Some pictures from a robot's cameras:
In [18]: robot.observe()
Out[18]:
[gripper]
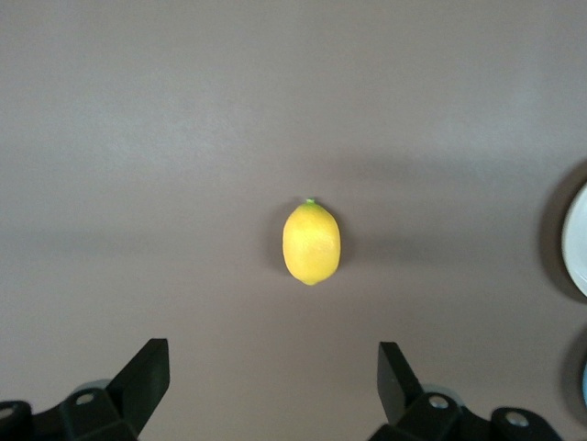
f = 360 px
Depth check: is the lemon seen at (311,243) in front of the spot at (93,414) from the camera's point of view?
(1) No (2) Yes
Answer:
1
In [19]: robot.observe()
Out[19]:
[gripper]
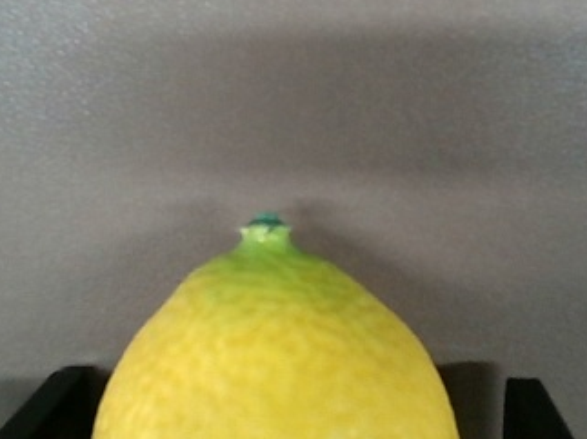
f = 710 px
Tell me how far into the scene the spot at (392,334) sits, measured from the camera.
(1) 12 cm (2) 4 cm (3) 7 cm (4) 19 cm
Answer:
1
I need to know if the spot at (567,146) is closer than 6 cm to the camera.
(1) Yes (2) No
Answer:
2
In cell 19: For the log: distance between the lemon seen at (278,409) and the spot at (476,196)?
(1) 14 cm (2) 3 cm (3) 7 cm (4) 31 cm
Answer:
3
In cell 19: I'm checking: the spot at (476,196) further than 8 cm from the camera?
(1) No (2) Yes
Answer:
2
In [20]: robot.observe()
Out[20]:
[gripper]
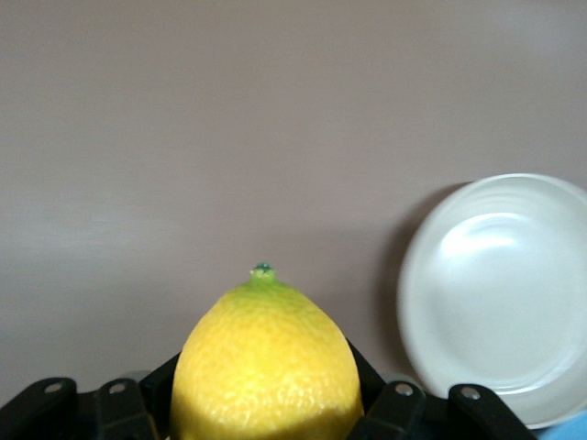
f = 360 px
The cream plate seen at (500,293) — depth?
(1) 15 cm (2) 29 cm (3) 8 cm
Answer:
2
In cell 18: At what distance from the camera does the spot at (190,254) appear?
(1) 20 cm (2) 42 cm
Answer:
2
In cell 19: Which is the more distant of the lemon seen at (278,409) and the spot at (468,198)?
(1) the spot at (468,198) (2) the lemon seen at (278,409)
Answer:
1
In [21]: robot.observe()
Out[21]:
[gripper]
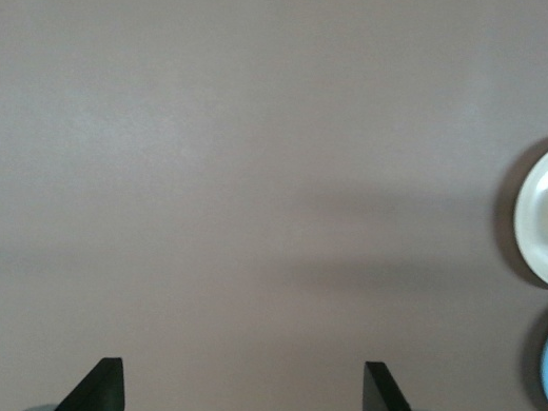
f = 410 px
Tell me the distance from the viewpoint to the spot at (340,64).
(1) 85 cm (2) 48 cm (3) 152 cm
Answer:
2
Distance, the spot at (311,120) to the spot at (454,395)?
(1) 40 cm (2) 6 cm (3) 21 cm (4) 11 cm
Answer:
1
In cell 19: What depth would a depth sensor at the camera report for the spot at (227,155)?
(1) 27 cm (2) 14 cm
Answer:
2
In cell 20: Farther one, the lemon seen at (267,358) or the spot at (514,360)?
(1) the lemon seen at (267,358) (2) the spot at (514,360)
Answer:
2
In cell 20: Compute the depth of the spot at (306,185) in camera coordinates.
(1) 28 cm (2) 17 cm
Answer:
1
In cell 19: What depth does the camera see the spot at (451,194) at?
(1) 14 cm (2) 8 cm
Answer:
1
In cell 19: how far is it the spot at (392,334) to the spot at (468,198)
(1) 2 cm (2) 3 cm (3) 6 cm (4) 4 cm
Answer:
4
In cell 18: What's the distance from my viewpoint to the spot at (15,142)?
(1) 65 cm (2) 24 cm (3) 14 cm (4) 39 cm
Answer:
4
